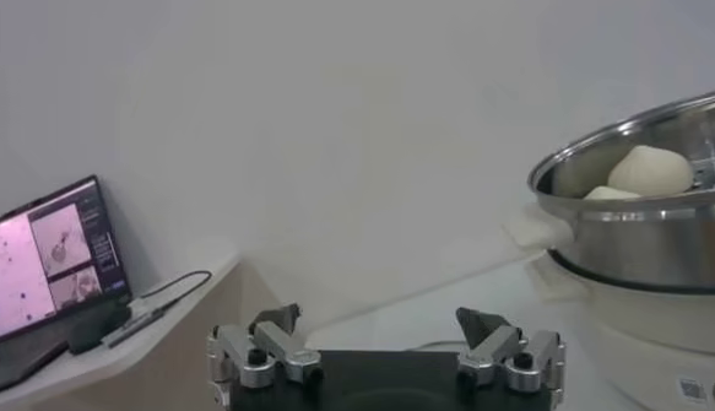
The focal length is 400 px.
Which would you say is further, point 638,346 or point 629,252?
point 638,346

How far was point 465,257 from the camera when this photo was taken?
2.435 ft

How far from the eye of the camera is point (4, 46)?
761 millimetres

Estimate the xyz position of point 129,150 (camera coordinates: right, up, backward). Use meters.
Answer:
(-0.436, 0.105, -0.775)

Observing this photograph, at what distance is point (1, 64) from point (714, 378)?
1.121m

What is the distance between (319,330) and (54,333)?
1.496 ft

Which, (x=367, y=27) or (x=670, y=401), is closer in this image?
(x=670, y=401)

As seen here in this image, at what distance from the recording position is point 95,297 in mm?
768

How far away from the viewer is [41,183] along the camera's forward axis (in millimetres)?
813

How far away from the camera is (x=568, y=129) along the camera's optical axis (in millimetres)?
670

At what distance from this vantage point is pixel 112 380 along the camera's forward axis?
90.6 centimetres

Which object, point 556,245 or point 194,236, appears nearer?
point 556,245

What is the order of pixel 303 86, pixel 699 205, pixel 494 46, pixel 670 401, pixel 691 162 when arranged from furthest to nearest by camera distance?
1. pixel 303 86
2. pixel 494 46
3. pixel 691 162
4. pixel 670 401
5. pixel 699 205

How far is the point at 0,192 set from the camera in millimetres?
829

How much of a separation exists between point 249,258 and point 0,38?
2.003 feet

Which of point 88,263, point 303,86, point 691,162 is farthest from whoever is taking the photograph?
point 88,263

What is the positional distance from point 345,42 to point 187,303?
48.6 cm

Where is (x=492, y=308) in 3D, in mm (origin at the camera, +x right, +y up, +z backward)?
(210, -160, -621)

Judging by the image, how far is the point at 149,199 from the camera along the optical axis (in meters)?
0.793

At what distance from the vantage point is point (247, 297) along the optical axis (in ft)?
2.675

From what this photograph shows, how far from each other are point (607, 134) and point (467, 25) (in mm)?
303

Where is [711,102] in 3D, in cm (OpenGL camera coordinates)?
(38.9, 11.3, -43.5)

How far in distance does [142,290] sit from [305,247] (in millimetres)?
365
